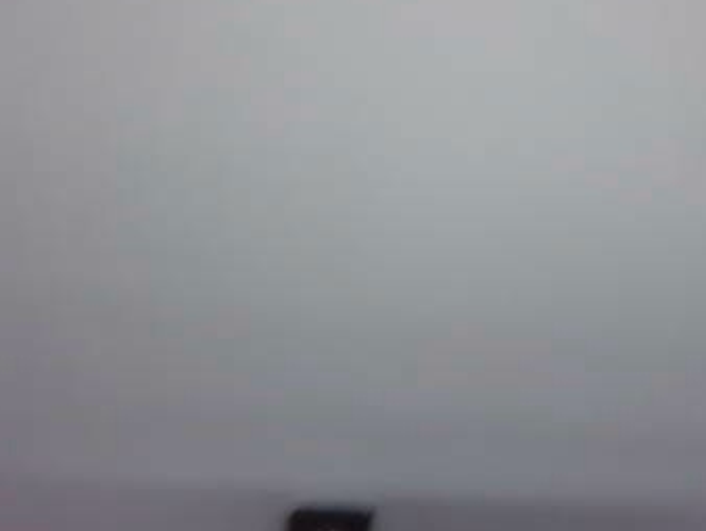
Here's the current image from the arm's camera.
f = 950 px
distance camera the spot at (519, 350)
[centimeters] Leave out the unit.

90.1

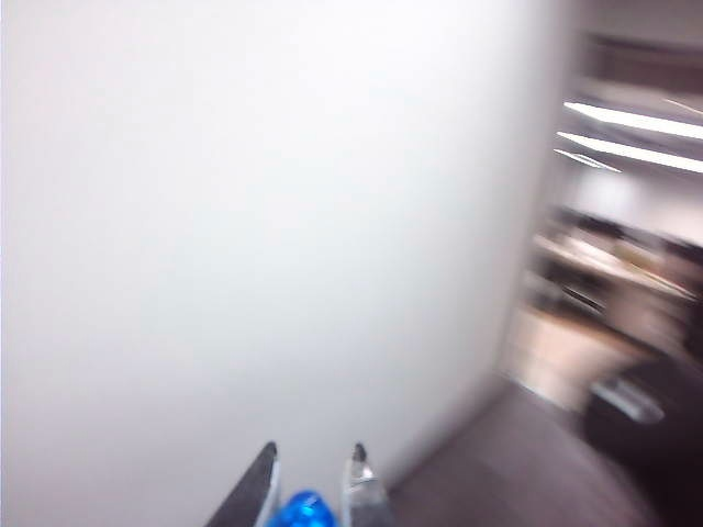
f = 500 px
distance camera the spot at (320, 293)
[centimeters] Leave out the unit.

112.9

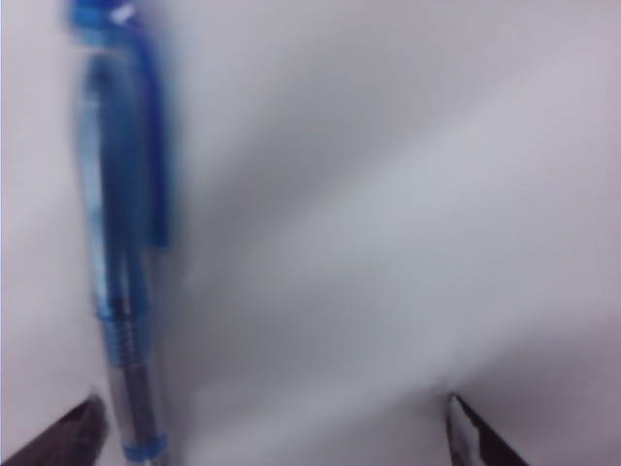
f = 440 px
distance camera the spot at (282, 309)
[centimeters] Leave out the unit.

10.1

